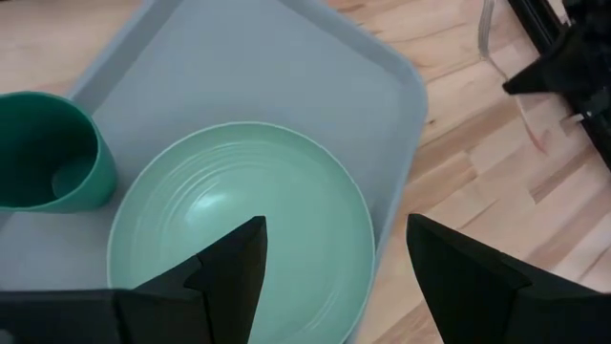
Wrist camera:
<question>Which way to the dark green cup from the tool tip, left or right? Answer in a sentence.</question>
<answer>Relative to my fingers, the dark green cup is on my left.</answer>
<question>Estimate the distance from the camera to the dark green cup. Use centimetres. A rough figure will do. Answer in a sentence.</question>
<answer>In this image, the depth of the dark green cup is roughly 28 centimetres.</answer>
